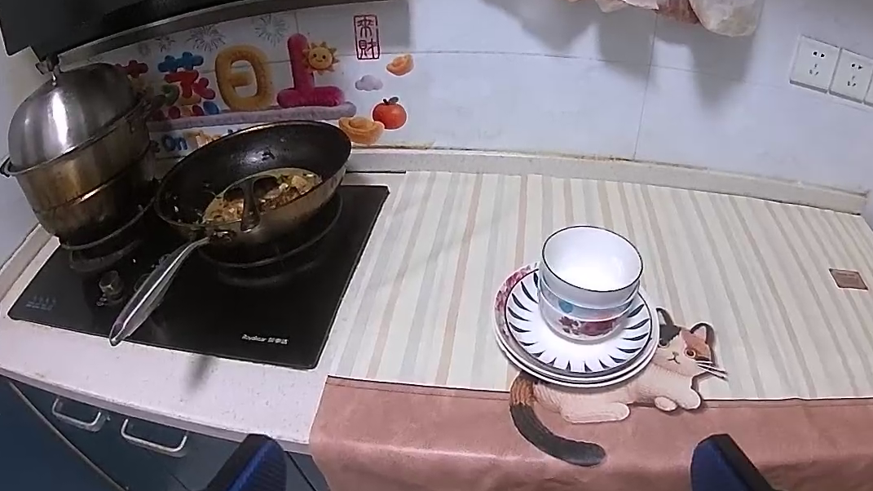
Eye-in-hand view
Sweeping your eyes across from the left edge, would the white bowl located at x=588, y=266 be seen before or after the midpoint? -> after
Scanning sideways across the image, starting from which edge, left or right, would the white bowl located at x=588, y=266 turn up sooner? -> right
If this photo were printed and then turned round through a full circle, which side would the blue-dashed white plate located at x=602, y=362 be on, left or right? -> right
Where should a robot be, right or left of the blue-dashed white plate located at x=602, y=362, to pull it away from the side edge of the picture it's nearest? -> left
